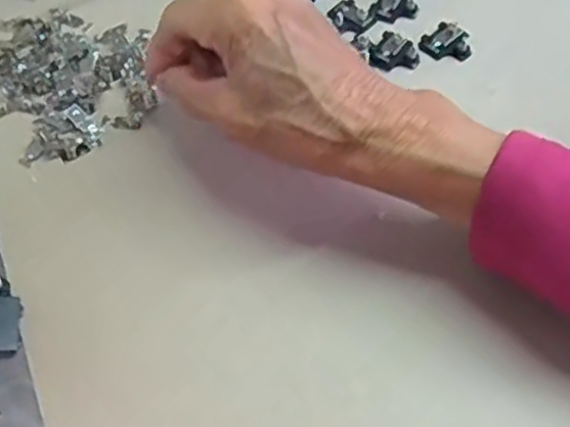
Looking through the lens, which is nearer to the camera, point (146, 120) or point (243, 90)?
point (243, 90)

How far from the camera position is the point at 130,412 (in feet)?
0.87

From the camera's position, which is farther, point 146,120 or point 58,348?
point 146,120

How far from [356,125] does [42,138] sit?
163 mm

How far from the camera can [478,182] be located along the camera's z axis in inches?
10.36

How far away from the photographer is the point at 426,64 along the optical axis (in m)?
0.38

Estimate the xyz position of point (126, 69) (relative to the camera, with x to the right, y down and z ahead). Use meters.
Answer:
(-0.083, -0.075, 0.367)

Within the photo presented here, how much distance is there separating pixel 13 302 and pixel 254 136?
0.12 metres

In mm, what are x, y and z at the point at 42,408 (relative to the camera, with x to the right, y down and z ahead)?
(-94, 76, 269)

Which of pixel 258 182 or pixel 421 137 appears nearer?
pixel 421 137

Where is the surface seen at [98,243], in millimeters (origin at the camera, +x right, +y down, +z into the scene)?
(-84, 14, 316)

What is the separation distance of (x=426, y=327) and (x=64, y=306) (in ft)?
0.49

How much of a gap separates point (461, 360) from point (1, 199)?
0.21m

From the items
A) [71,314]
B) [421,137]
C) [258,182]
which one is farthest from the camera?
[258,182]

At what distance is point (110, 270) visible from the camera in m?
0.31

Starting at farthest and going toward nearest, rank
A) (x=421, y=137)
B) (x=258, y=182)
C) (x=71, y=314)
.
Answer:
(x=258, y=182)
(x=71, y=314)
(x=421, y=137)

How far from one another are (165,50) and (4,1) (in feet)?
0.47

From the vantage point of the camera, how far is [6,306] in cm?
28.8

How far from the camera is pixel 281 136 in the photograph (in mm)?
278

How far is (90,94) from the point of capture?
0.36 metres

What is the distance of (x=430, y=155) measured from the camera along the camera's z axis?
265 millimetres

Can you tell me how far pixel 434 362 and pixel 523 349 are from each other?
0.04 m

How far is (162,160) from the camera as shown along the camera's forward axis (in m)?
0.34
